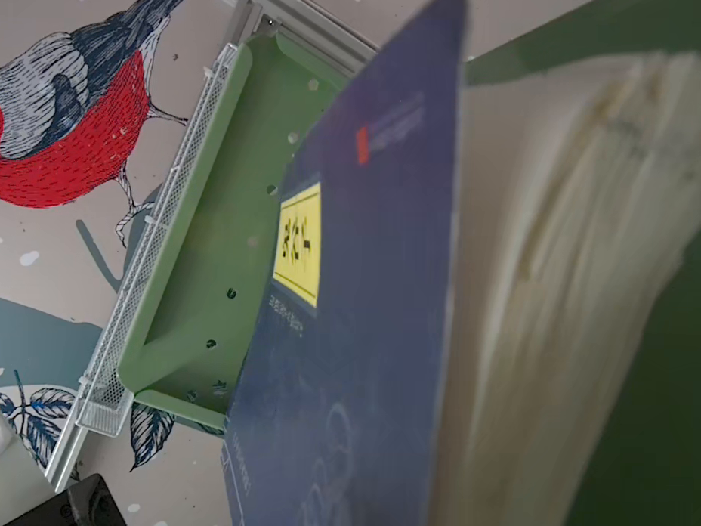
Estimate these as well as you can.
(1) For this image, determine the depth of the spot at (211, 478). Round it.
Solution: around 28 in
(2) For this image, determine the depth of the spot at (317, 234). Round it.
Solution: around 5 in
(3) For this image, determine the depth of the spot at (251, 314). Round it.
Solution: around 12 in
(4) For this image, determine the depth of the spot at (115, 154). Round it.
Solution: around 26 in
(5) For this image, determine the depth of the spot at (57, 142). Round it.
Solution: around 25 in
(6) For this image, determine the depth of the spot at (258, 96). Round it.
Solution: around 11 in
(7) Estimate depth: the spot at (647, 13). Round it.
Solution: around 6 in
